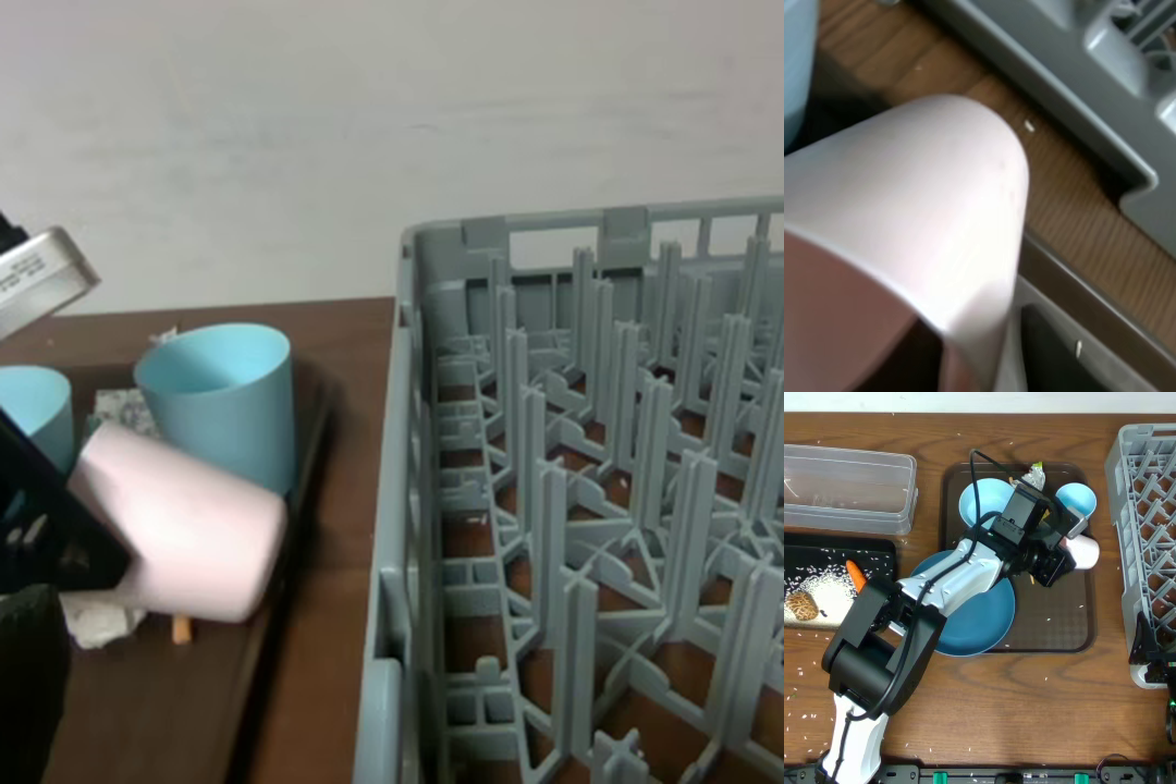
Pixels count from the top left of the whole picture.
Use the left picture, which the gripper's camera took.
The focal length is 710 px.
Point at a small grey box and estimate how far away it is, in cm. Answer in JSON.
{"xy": [53, 247], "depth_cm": 23.8}
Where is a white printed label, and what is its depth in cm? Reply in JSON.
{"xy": [18, 275], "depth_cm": 23.2}
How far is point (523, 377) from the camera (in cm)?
39.3
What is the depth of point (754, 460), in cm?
32.3
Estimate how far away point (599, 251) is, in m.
0.48
